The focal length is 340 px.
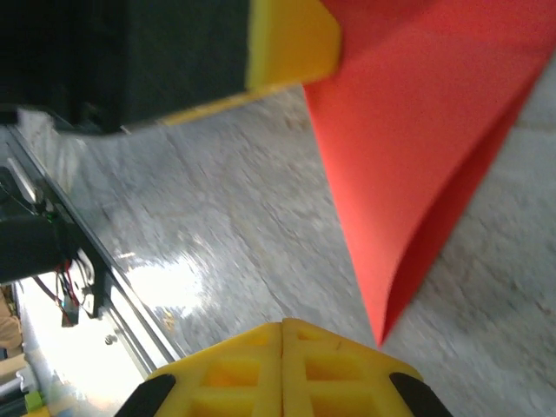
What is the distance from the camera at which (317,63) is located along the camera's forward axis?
0.104 m

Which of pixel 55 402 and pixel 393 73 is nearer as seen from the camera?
pixel 393 73

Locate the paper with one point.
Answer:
(417,130)

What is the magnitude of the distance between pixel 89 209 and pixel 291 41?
29.0cm

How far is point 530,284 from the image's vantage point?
3.39 inches

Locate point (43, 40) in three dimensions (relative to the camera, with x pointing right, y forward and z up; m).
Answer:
(-0.059, 0.084, 0.042)

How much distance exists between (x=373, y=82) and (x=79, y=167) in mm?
306

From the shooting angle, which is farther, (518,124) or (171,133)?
(171,133)

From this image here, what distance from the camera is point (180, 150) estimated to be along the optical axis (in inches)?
7.57

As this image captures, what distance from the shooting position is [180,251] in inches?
8.20

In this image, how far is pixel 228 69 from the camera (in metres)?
0.089

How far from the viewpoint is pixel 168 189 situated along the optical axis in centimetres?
20.8

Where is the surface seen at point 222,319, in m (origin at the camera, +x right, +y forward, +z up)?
(-0.031, 0.186, -0.061)

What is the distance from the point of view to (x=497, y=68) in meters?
0.083

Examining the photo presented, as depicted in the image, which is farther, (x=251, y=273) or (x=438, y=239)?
(x=251, y=273)

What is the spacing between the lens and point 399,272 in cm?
10.8

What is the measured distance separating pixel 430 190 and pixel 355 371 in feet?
0.183

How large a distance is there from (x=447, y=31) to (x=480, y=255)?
62 mm
